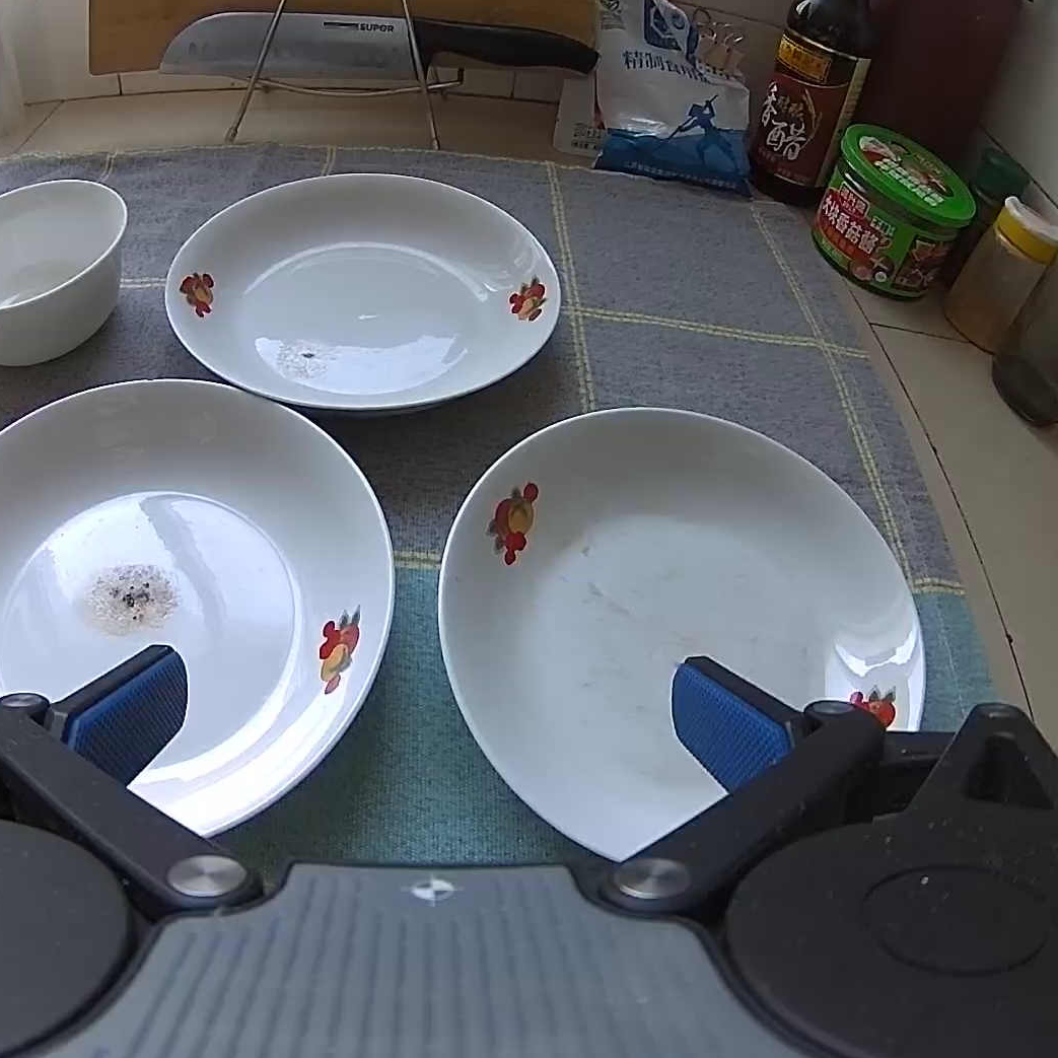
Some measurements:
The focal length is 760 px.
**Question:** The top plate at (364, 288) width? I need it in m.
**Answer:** 0.179 m

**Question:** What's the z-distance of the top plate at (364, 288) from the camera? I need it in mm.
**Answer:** 365 mm

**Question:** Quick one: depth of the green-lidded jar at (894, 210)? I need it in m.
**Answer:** 0.379 m

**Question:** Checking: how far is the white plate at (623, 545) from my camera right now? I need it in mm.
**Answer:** 283 mm

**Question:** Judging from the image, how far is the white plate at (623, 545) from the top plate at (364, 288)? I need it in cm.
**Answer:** 18.0 cm

